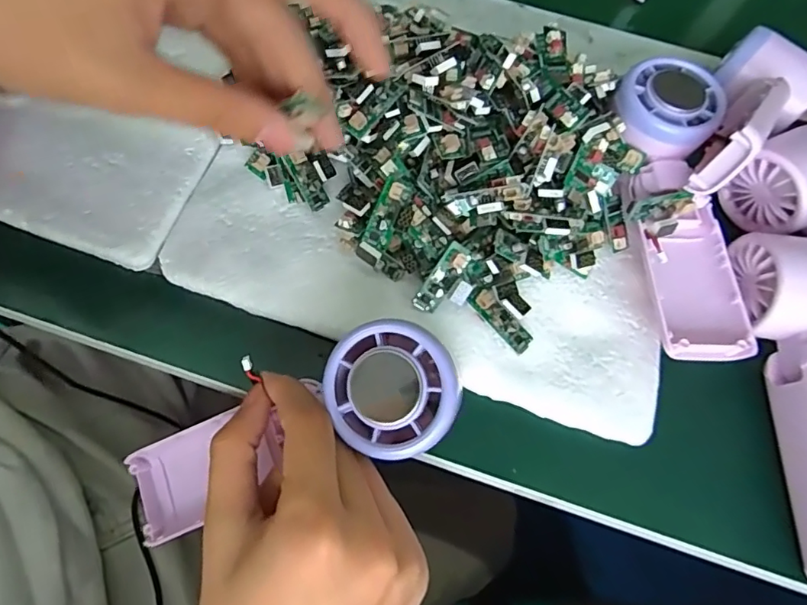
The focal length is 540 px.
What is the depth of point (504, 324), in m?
0.28
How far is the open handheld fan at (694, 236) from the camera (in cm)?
28.9
